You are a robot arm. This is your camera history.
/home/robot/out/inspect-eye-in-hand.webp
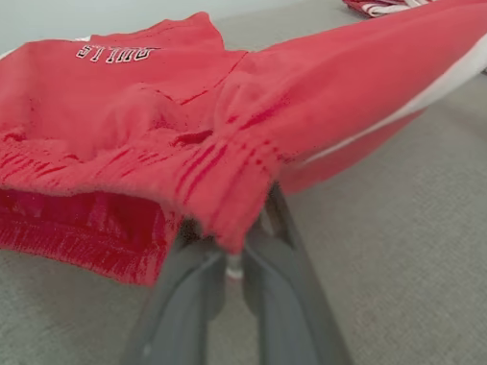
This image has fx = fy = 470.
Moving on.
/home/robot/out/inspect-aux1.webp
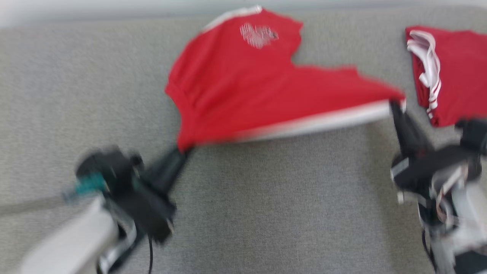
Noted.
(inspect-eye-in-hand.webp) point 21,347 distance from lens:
18.1 cm
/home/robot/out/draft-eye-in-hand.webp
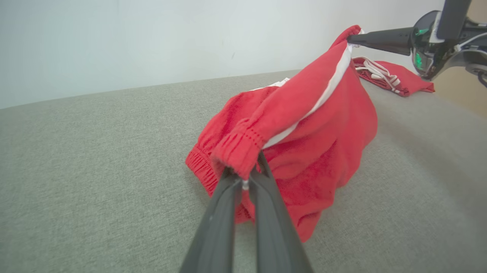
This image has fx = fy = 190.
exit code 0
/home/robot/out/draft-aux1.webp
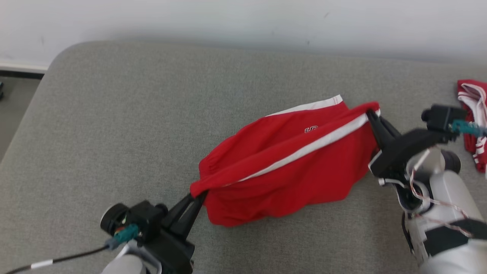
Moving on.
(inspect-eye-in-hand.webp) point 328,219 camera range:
27.7 cm
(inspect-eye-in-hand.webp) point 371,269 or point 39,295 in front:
point 39,295
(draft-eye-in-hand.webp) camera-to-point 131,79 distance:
48.9 cm
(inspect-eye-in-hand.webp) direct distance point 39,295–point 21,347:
2.4 cm
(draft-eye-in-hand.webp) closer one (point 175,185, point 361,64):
point 175,185
